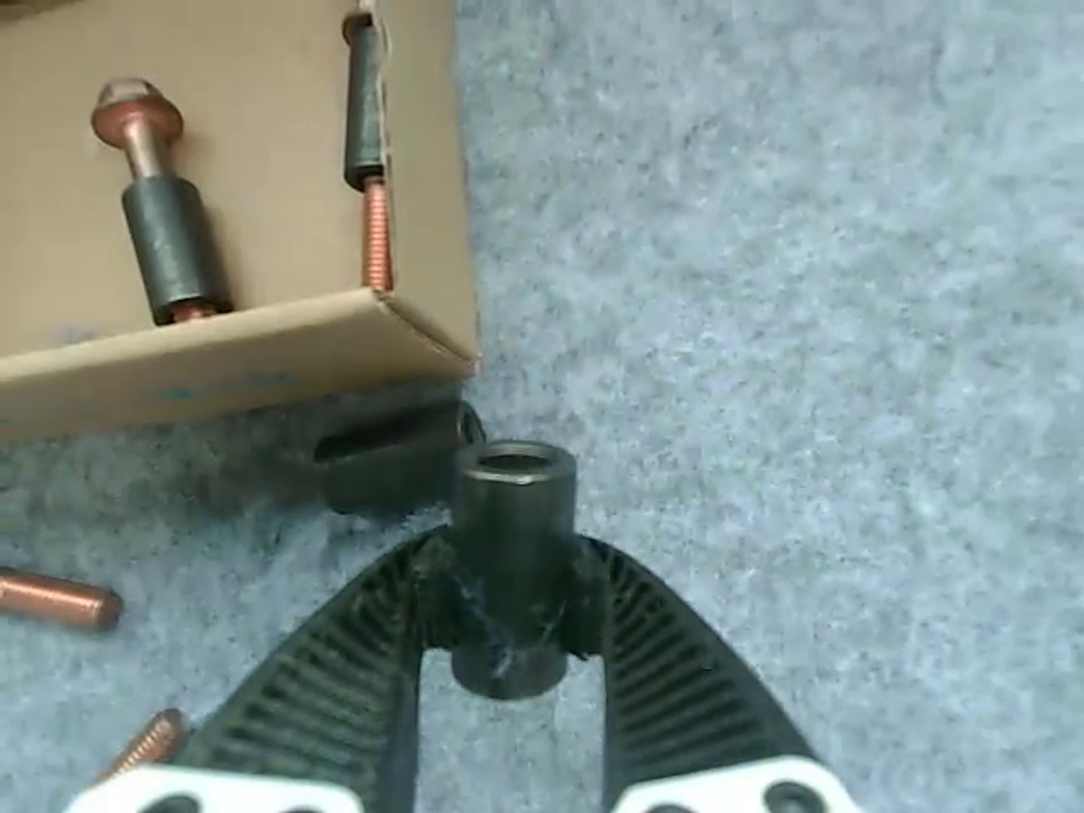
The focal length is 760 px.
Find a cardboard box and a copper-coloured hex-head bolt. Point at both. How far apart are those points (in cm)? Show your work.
Cardboard box: at (254, 68), depth ~ 20.2 cm
Copper-coloured hex-head bolt: at (132, 119), depth ~ 18.9 cm
Gap in the image plane ~ 3.1 cm
Depth gap = 20.2 - 18.9 = 1.3 cm
Distance = sqrt(gap in the image plane**2 + depth gap**2) = sqrt(3.1**2 + 1.3**2) = 3.4 cm
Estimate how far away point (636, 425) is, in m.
0.166
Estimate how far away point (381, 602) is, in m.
0.104
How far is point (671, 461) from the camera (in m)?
0.163
